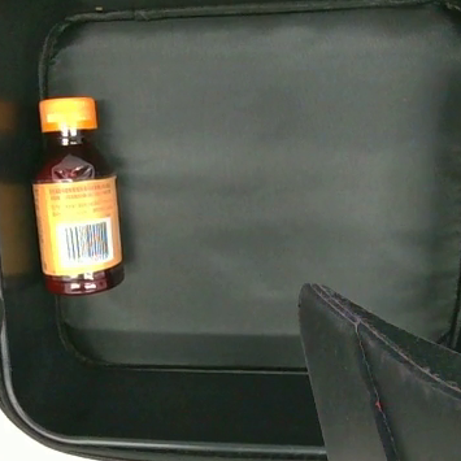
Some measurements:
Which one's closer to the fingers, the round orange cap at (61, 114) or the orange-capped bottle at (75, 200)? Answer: the orange-capped bottle
